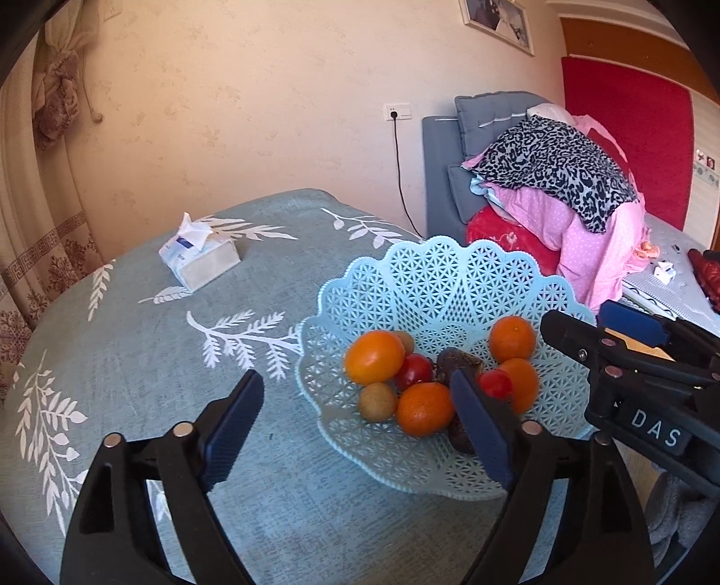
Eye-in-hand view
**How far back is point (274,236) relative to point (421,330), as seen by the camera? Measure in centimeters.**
About 19.1 cm further away.

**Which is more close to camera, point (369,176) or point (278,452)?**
It looks like point (278,452) is nearer.

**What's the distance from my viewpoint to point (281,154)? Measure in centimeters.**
About 103.8 cm.

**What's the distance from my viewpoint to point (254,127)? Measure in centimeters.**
Estimated at 92.2 cm.

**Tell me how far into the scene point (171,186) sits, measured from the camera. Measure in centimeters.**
About 85.4 cm from the camera.

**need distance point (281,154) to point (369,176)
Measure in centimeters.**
Looks like 47.0 cm.

